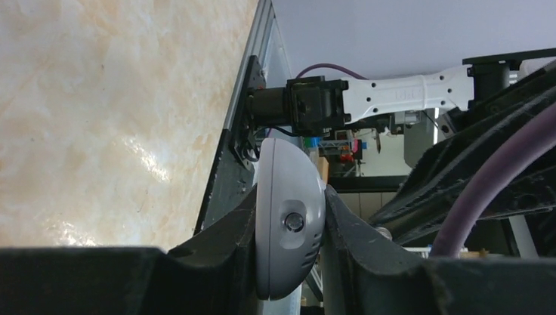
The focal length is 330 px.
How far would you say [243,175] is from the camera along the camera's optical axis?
49.3 cm

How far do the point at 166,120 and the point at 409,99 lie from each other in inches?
13.06

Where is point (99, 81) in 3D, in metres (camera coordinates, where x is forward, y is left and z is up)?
(0.234, 0.127, 0.054)

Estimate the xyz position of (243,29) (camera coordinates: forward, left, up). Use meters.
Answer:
(0.535, 0.056, 0.212)

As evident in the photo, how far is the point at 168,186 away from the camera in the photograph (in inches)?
12.36

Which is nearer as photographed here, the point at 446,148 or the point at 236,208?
the point at 236,208

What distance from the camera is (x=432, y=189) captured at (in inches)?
6.93

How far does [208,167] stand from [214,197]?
0.04m

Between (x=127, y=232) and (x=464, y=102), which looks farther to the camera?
(x=464, y=102)

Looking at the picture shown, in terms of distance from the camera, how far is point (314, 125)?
0.46 meters

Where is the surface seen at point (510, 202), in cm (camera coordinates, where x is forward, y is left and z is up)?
(15.9, -11.7, -2.3)

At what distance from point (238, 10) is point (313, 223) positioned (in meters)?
0.49

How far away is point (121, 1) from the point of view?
0.26 m

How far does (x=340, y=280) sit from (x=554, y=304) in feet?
0.16

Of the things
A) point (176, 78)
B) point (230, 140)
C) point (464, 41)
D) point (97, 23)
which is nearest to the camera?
point (97, 23)

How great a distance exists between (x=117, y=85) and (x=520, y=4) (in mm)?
776

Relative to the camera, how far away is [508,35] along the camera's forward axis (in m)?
0.69

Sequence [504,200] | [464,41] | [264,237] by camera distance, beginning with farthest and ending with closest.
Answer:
1. [464,41]
2. [504,200]
3. [264,237]

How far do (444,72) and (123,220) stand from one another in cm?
44.5

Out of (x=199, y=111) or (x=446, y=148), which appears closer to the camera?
(x=446, y=148)

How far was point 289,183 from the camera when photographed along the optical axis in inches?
3.76

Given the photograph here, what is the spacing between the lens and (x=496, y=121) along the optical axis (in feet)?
0.54

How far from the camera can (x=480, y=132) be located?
0.18 m
